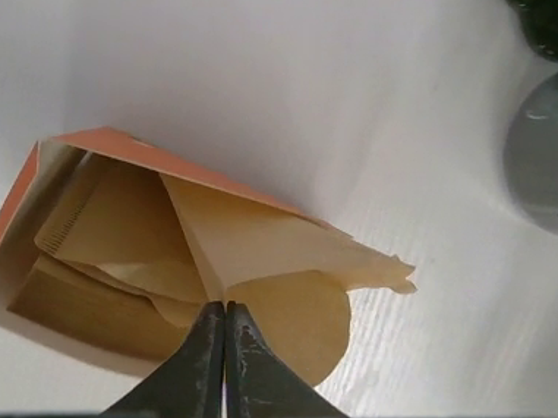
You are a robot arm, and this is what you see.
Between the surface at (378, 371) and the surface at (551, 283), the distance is 10.7 centimeters.
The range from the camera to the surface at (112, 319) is 16.9 centimeters.
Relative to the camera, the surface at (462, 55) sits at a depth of 29.4 centimeters.
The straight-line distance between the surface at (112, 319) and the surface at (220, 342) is 6.8 centimeters.
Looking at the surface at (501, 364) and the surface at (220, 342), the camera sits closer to the surface at (220, 342).
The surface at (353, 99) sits 28.6 centimeters from the camera.
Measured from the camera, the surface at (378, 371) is 31.0 centimeters away.
